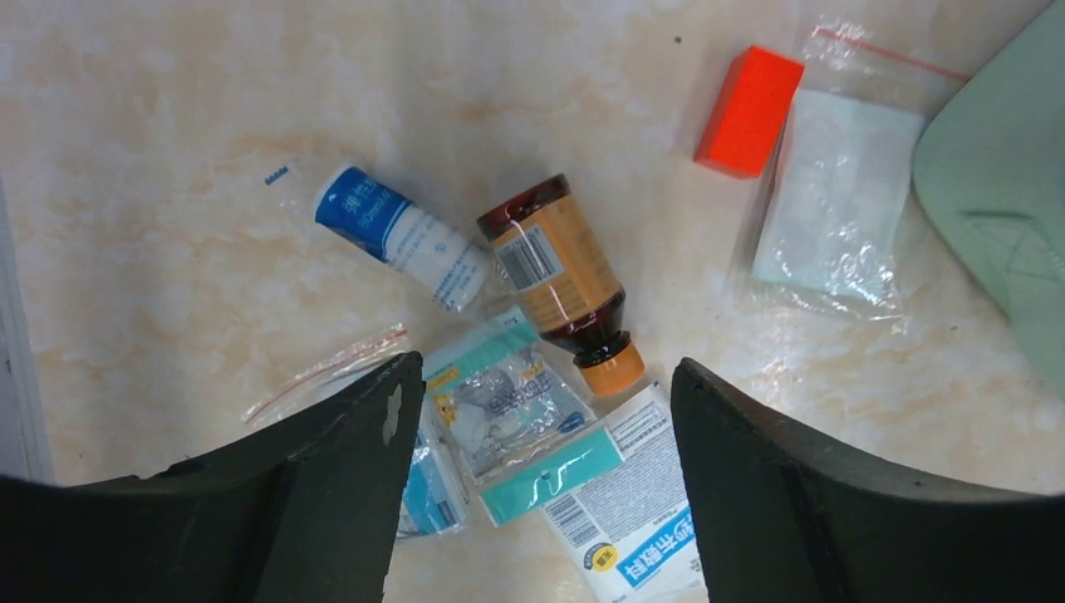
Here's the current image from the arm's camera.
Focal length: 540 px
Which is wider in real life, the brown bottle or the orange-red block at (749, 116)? the brown bottle
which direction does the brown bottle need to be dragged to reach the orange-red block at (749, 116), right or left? right
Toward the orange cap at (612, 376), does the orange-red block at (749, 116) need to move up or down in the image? down
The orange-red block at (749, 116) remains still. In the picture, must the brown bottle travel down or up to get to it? up
